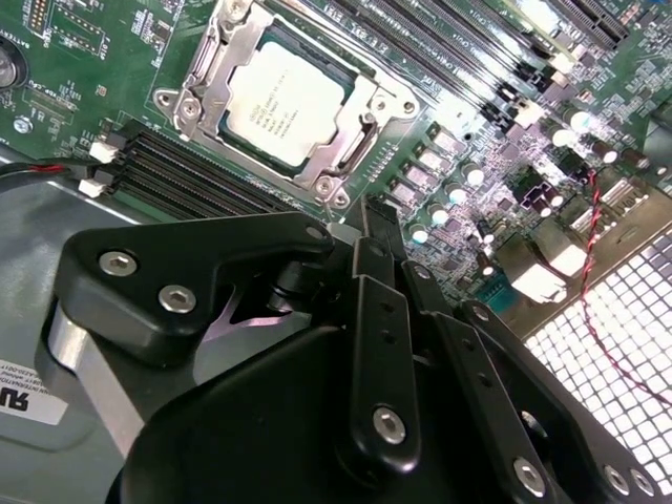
What distance is the surface at (632, 218) from the camera at? Roughly is fine.
Answer:
Approximately 19 cm.
What distance is the surface at (306, 56) from the camera at? Roughly is fine.
Answer:
Approximately 17 cm.
What distance is the surface at (570, 435) from the camera at? Roughly is fine.
Answer:
Approximately 9 cm.
What distance is the surface at (256, 416) from the camera at? Roughly is fine.
Answer:
Approximately 7 cm.
What distance is the surface at (583, 130) from the camera at? Roughly is fine.
Answer:
Approximately 19 cm.
What distance is the surface at (166, 347) from the camera at? Roughly is fine.
Answer:
Approximately 7 cm.
The surface at (437, 186) is how far from the camera? Roughly is fine.
Answer:
Estimated at 21 cm.
